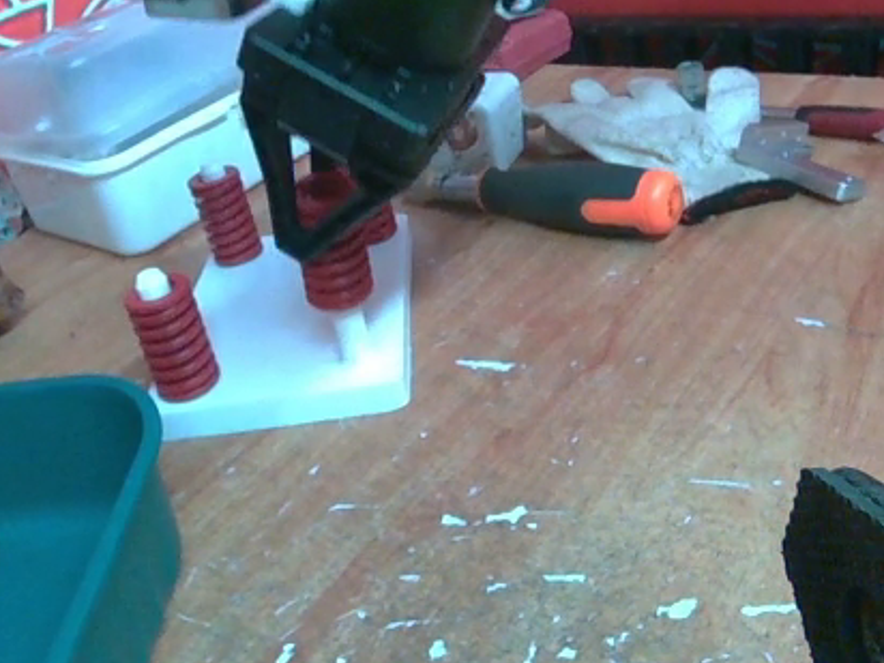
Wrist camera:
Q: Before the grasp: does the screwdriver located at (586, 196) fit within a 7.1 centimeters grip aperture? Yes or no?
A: yes
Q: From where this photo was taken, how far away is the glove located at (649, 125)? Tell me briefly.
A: Measured from the camera, the glove located at (649, 125) is 53.0 centimeters away.
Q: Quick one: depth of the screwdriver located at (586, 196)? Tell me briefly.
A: From where the picture was taken, the screwdriver located at (586, 196) is about 44.6 centimeters away.
